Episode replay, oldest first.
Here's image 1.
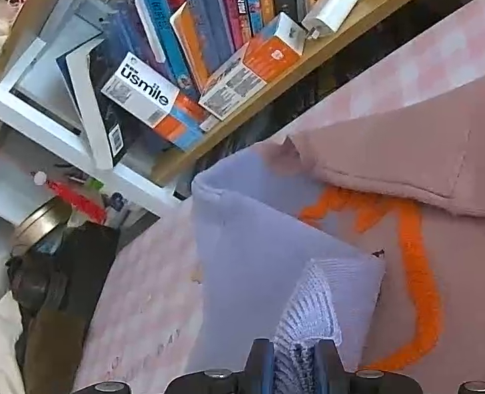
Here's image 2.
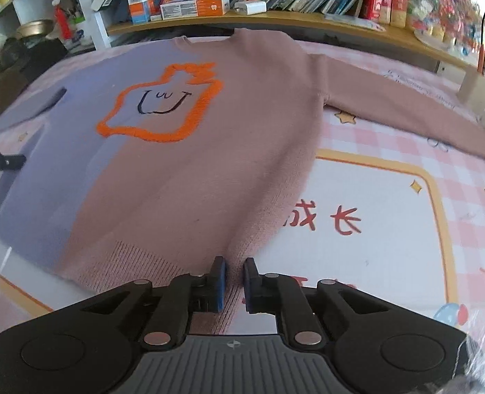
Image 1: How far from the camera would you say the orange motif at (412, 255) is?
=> 289 mm.
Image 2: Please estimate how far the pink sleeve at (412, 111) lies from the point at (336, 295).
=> 315 mm.
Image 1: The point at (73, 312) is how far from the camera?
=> 792 mm.
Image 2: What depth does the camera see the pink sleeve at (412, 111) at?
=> 275 mm.
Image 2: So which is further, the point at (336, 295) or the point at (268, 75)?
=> The point at (268, 75).
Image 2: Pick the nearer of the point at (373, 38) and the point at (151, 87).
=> The point at (151, 87).
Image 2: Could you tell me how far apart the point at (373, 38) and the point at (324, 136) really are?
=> 337 mm.
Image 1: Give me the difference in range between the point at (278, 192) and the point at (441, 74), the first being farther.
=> 90 mm.
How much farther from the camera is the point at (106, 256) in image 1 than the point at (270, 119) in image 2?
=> 624 mm.
